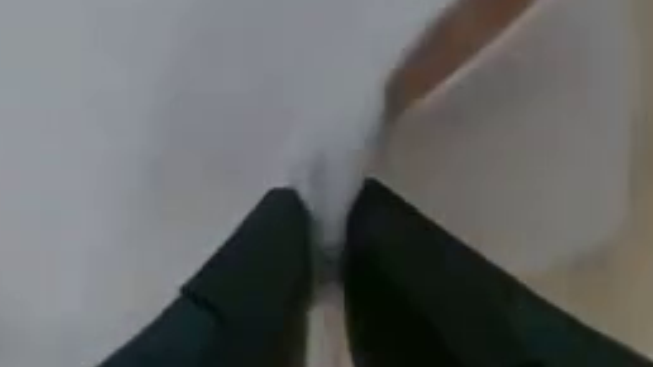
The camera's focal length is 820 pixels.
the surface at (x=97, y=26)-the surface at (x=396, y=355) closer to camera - the surface at (x=396, y=355)
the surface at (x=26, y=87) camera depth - 17.1 centimeters
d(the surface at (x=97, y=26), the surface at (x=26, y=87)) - 2.4 centimeters
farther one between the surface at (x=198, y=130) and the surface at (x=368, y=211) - the surface at (x=198, y=130)
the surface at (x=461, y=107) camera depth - 13.7 centimeters
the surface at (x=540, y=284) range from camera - 15.4 centimeters
